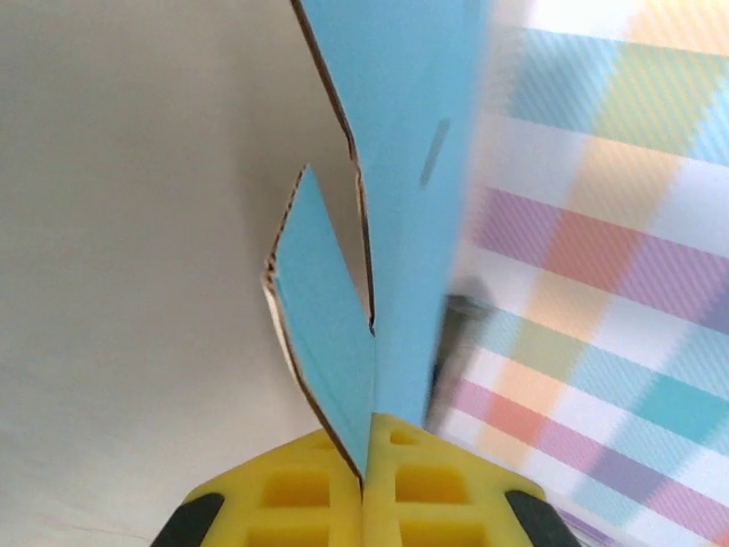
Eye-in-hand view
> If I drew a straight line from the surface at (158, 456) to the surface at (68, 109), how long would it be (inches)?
5.5 inches.
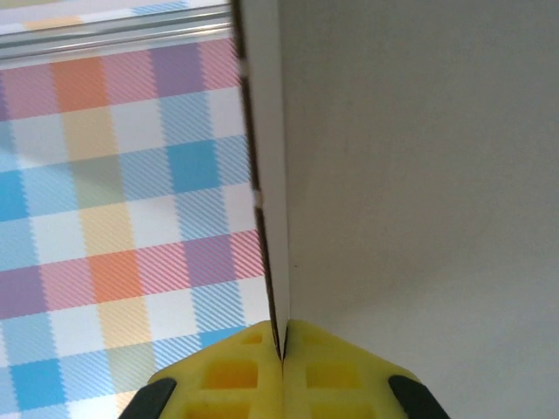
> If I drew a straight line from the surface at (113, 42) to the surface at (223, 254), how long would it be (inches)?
16.5 inches.
